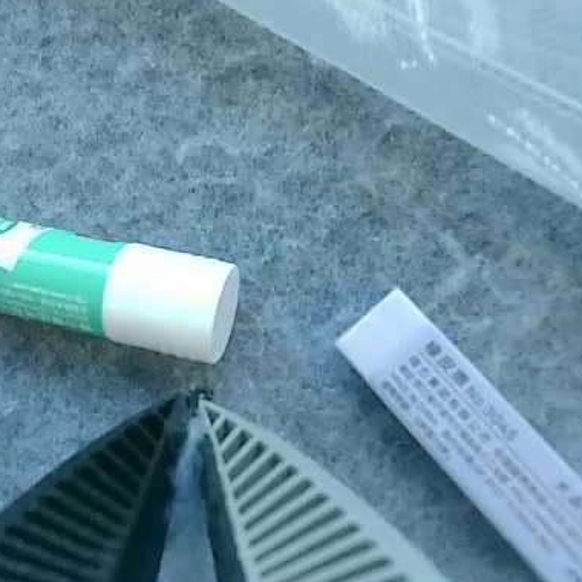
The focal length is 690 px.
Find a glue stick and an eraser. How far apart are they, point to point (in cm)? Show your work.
Glue stick: at (37, 274), depth ~ 14.2 cm
Eraser: at (496, 449), depth ~ 12.5 cm
Difference across the image ~ 9.3 cm
Depth difference = 14.2 - 12.5 = 1.7 cm
Total distance = sqrt(difference across the image**2 + depth difference**2) = sqrt(9.3**2 + 1.7**2) = 9.5 cm
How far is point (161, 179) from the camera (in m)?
0.155
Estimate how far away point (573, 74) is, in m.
0.139
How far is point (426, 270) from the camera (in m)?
0.142
